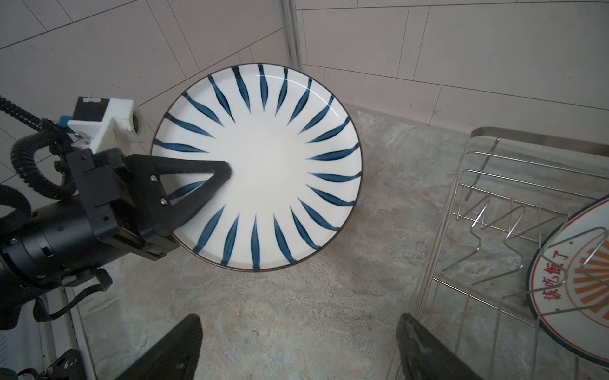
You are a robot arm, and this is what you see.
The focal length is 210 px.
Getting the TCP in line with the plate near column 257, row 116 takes 36 mm to the left and 63 mm up.
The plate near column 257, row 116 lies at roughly 229 mm from the camera.
